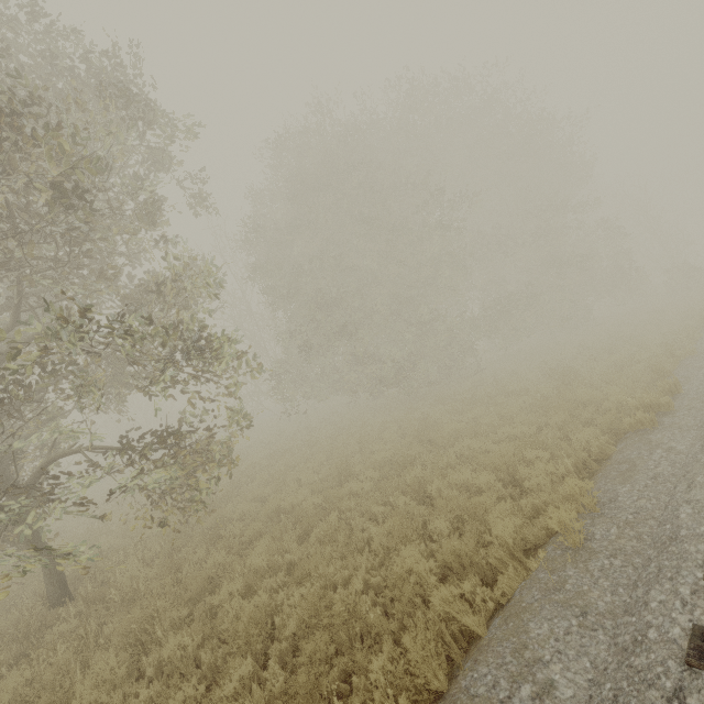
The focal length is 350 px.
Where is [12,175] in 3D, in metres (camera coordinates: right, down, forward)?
(-4.57, -2.38, 4.74)

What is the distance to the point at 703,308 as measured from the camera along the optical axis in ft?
55.8

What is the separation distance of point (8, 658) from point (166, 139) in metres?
11.0

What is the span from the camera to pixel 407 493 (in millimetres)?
8188

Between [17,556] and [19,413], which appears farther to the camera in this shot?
[19,413]

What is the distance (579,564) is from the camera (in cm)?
427

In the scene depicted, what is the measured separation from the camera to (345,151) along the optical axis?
17.6 m

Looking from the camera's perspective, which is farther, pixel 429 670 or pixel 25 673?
pixel 25 673

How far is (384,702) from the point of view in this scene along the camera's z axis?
3639 millimetres

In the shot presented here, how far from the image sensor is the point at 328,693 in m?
4.17

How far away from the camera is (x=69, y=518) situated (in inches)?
651

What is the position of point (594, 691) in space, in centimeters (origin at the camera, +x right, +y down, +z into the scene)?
(201, 281, 292)

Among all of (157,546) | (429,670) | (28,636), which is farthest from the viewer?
(157,546)

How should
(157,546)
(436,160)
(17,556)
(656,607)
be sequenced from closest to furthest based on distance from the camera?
(656,607) < (17,556) < (157,546) < (436,160)

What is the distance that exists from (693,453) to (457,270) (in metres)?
13.6

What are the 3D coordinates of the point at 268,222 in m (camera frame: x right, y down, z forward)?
(-4.94, -7.69, 20.94)

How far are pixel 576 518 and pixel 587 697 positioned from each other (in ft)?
8.53

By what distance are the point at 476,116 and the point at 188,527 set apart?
27.3 meters

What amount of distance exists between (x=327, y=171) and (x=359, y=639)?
16.7 m

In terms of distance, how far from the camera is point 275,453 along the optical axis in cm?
1543

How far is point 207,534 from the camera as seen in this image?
9062mm

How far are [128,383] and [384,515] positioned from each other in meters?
8.30

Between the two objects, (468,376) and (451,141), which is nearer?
(468,376)
